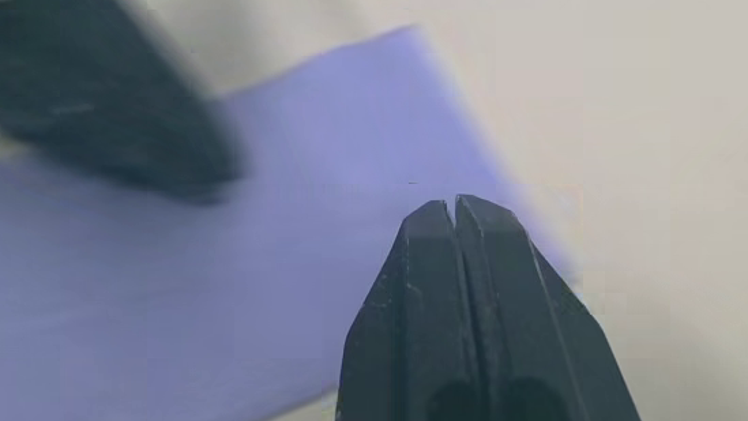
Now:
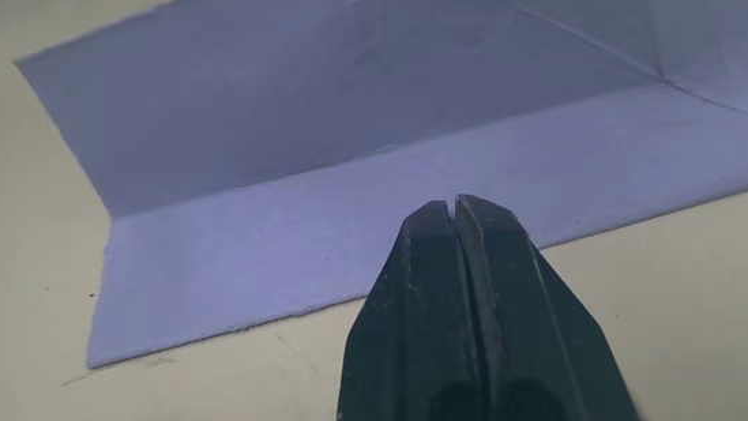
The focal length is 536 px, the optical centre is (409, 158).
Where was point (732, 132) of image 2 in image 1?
hidden
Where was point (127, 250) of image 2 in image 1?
out of view
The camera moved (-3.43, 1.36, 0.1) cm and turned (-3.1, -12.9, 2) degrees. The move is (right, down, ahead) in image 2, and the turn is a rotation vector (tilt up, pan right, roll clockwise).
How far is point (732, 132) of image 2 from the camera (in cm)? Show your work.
Same point in image 1: hidden, so can't triangulate
Depth by eye: about 11.0 cm
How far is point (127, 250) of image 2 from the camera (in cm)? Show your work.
Same point in image 1: out of view, so can't triangulate
Depth by eye: about 12.7 cm
